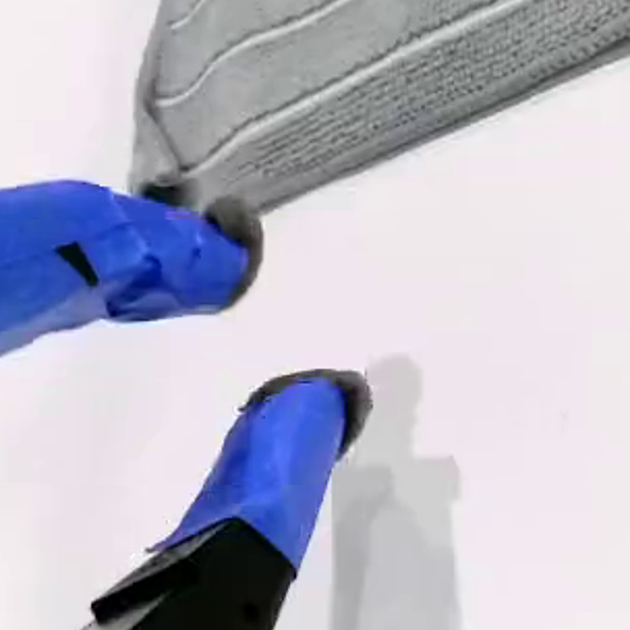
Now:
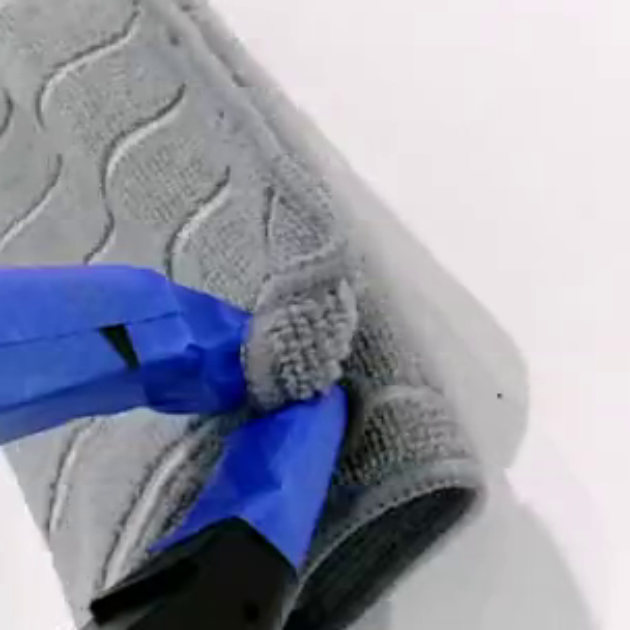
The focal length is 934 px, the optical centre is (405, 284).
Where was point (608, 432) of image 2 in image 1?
out of view
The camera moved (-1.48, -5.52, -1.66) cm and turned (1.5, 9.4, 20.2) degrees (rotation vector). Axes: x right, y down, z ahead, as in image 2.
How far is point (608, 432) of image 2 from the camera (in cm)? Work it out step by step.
In image 1: out of view, so can't triangulate
Estimated depth ≈ 15.5 cm
